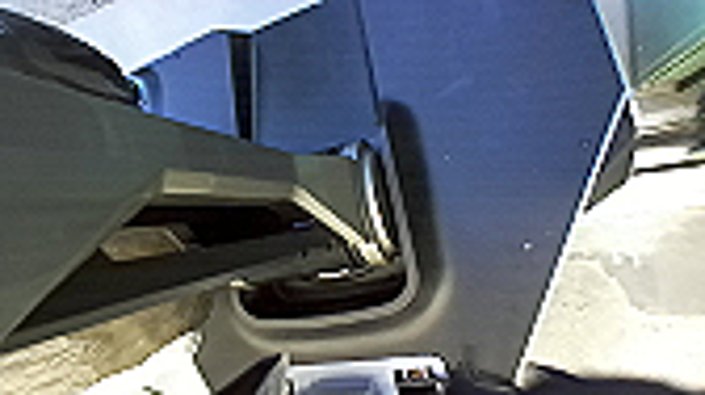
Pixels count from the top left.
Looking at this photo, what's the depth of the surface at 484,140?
369 mm, roughly.
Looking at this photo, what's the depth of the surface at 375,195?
329 mm, roughly.
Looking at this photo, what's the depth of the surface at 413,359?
358 mm, roughly.
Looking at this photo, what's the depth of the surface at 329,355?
391 mm, roughly.
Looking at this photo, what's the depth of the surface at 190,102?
526 mm, roughly.
